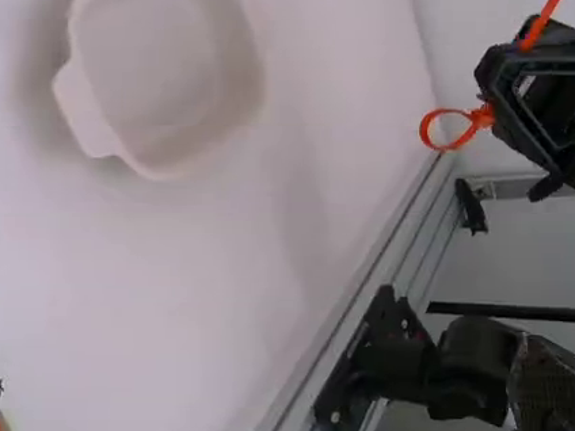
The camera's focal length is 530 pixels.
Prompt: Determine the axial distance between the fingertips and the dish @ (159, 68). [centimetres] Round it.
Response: 34 centimetres

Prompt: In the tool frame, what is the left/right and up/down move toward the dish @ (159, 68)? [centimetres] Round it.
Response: 7 centimetres to the left / 4 centimetres down

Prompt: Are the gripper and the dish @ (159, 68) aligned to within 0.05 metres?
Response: nope

